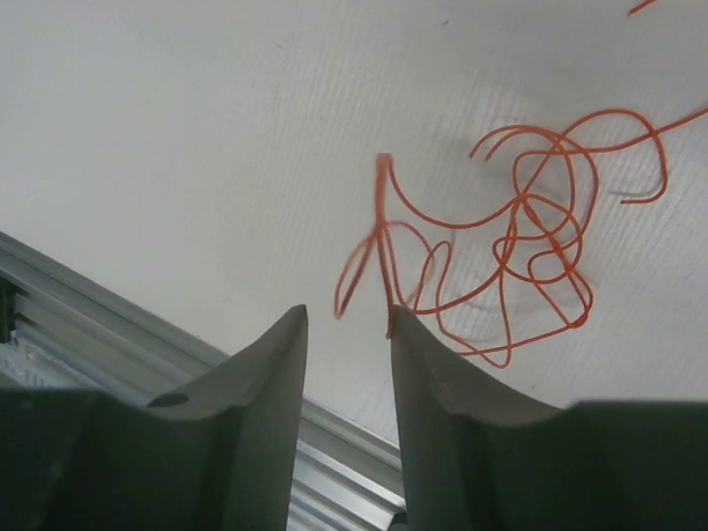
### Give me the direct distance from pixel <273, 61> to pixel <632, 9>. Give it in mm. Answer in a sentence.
The actual distance between pixel <273, 61> and pixel <632, 9> is close to 192mm.

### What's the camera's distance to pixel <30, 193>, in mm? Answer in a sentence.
From where the picture was taken, pixel <30, 193> is about 393mm away.

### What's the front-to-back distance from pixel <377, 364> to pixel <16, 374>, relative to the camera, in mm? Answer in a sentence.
From the viewpoint, pixel <16, 374> is farther than pixel <377, 364> by approximately 172mm.

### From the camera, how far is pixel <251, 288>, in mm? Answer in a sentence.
Pixel <251, 288> lies at roughly 330mm from the camera.

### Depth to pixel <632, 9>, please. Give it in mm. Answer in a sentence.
The estimated depth of pixel <632, 9> from the camera is 210mm.

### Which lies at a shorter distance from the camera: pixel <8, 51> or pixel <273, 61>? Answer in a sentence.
Looking at pixel <8, 51> and pixel <273, 61>, what sits nearer the lens is pixel <273, 61>.

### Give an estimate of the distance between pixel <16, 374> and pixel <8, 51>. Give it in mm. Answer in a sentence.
From pixel <16, 374> to pixel <8, 51> it is 325mm.

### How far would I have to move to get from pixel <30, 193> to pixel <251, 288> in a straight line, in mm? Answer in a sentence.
Between pixel <30, 193> and pixel <251, 288>, the distance is 233mm.

